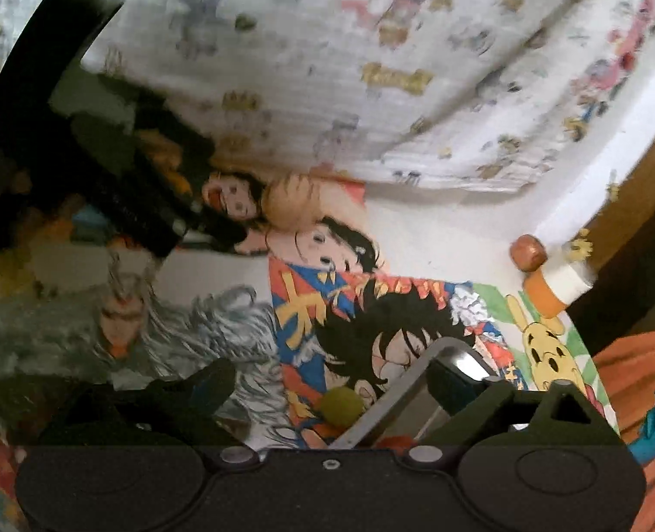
Range to the spot at column 371, row 15, in inches? Round it. Use a full sentence. -> The spot at column 371, row 15 appears at a camera distance of 8 in.
I want to know how far the spot at column 535, row 239 is from the spot at column 193, row 242. Report lengths in inches. Round it. Use a full sentence. -> The Euclidean distance from the spot at column 535, row 239 to the spot at column 193, row 242 measures 20 in.
the spot at column 193, row 242 or the spot at column 492, row 411 nearer to camera
Use a full sentence. -> Between the spot at column 193, row 242 and the spot at column 492, row 411, the one closer to the camera is the spot at column 492, row 411.
What's the distance from my viewpoint to the spot at column 346, row 275, in inches? Round it. Use a full sentence. -> The picture puts the spot at column 346, row 275 at a depth of 12 in.
Does the gap between the lens and the spot at column 222, row 520 exceed 3 in? Return a boolean. -> False
